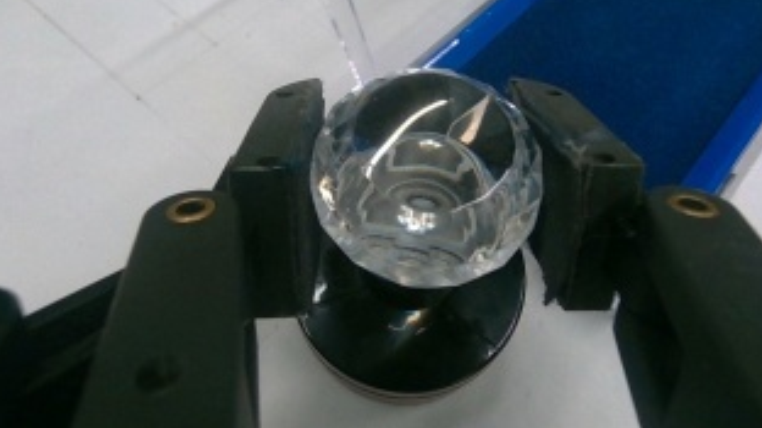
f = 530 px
the stamp width across - 3 centimeters.
the stamp overall length - 6 centimeters.
camera depth of the stamp - 9 centimeters.
